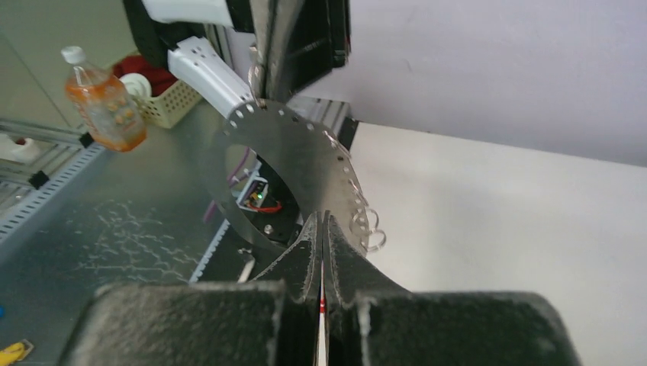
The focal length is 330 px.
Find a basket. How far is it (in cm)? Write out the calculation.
Position in the image: (165, 108)
Opposite edges: (165, 90), (177, 122)
Size in pixels = √((177 - 165)² + (122 - 90)²) = 34 px
True size ≈ 7.5 cm
Distance from the camera = focal length × true size / size in pixels = 330 × 7.5 / 34 = 72.8 cm
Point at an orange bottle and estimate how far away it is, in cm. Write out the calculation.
Position in the image: (95, 91)
Opposite edges: (78, 110), (122, 83)
Size in pixels = √((122 - 78)² + (110 - 83)²) = 52 px
True size ≈ 9.3 cm
Distance from the camera = focal length × true size / size in pixels = 330 × 9.3 / 52 = 59.0 cm
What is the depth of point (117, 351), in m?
0.029
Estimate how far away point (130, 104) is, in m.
0.638
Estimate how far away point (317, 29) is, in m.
0.222
